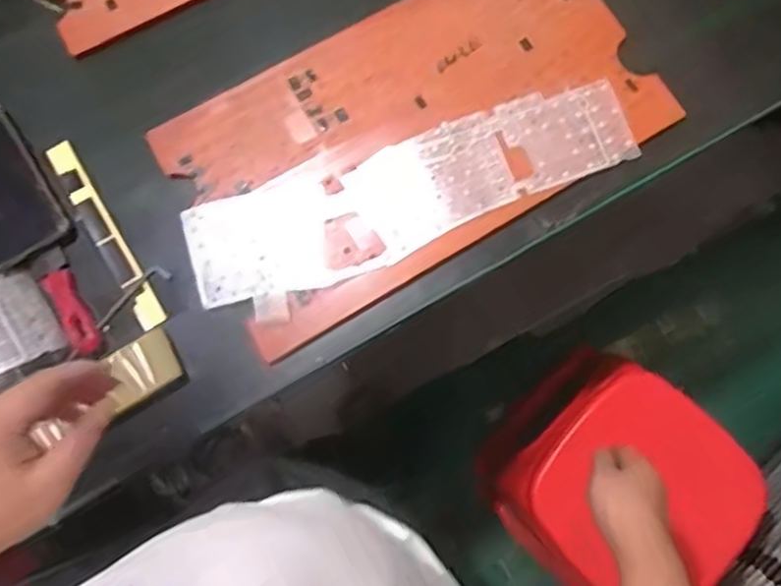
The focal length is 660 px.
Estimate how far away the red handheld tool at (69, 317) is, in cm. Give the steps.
Opposite edges: (52, 271), (94, 354)
Actual size across the line of sight: about 8.6 cm
Size in the image = sqrt((94 - 52)^2 + (354 - 271)^2) = 93 px
Depth = focal length * actual size / size in the image = 660 * 8.6 / 93 = 61.0 cm
